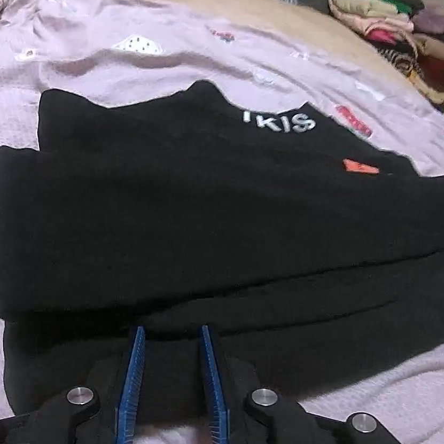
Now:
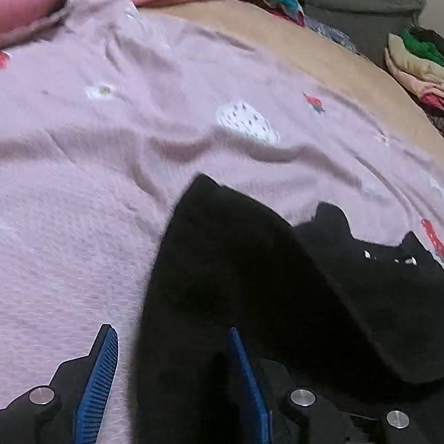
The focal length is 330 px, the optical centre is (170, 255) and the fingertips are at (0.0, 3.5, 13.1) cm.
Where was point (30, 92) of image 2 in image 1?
out of view
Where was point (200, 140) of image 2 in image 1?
[87, 58]
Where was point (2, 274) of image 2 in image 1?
out of view
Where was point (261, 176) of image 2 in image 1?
[143, 75]
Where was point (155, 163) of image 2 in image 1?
[53, 76]
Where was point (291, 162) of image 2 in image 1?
[176, 66]
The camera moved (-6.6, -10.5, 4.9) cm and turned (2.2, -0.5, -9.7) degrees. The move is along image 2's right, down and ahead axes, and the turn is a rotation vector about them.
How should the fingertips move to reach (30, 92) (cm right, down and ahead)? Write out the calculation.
Same point in image 1: out of view, so can't triangulate
Estimated depth ≈ 25.8 cm
Right of the camera ≈ -13.0 cm
Down from the camera ≈ -15.1 cm
Offset = (right, down, depth) - fingertips = (-13.0, -15.1, 25.8) - (0.0, 3.5, 13.1) = (-13.0, -18.6, 12.7) cm
Would the fingertips close on that exact spot? no
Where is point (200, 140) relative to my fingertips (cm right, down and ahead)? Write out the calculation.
Same point in image 1: (87, 58)
Lens distortion: too large to triangulate
Estimated depth ≈ 22.5 cm
Right of the camera ≈ 2.1 cm
Down from the camera ≈ -8.2 cm
Offset = (right, down, depth) - fingertips = (2.1, -8.2, 22.5) - (0.0, 3.5, 13.1) = (2.1, -11.7, 9.4) cm
Would the fingertips close on that exact spot? no
